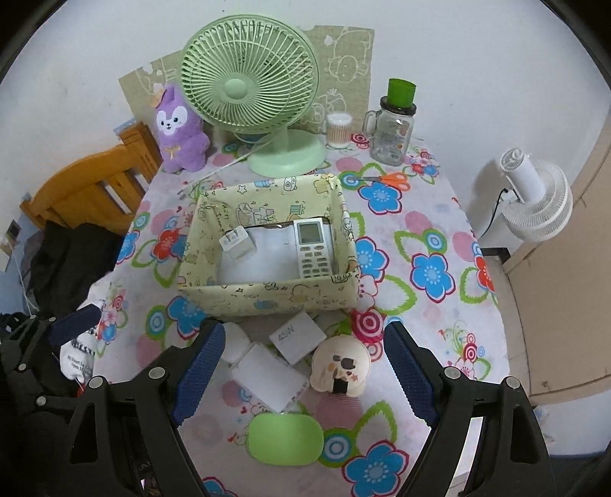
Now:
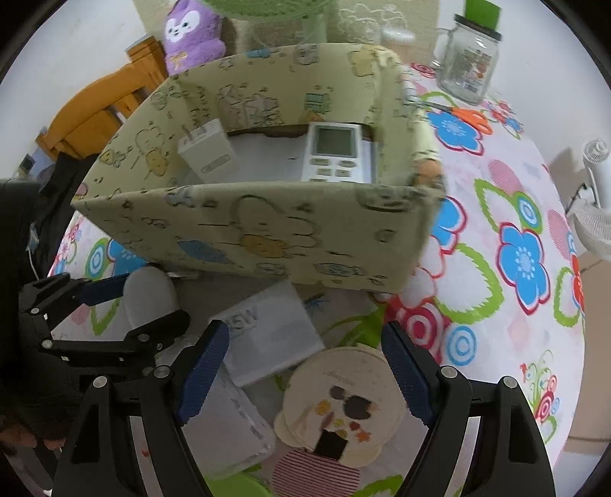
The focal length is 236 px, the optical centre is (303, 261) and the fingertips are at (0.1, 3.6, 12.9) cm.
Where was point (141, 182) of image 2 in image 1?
[206, 270]
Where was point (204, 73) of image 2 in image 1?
[227, 195]
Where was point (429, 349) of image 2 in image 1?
[376, 331]
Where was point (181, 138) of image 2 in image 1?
[220, 239]
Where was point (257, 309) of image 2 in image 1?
[292, 326]
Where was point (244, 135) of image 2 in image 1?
[251, 228]
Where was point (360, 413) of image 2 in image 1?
[350, 366]
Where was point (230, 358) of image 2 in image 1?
[283, 352]
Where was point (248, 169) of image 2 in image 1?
[262, 253]
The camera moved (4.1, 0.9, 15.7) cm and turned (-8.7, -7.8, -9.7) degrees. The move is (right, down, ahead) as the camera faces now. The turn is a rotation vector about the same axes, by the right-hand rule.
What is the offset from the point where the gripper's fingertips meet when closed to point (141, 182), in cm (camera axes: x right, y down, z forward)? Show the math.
Same point in image 1: (206, 270)
Lens distortion: too large to triangulate
Depth ~ 14.2 cm
Right of the camera ~ -12.4 cm
Down from the camera ~ -6.0 cm
From the fingertips = (right, down, depth) - fingertips = (-12.4, -6.0, 14.2) - (0.1, 3.6, 12.9) = (-12.5, -9.6, 1.3) cm
Between the fingers? no
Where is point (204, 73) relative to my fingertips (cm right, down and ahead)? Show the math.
Same point in image 1: (227, 195)
Lens distortion: too large to triangulate
Depth ~ 13.9 cm
Right of the camera ~ -8.5 cm
Down from the camera ~ -16.0 cm
From the fingertips = (right, down, depth) - fingertips = (-8.5, -16.0, 13.9) - (0.1, 3.6, 12.9) = (-8.6, -19.6, 1.0) cm
Between the fingers? no
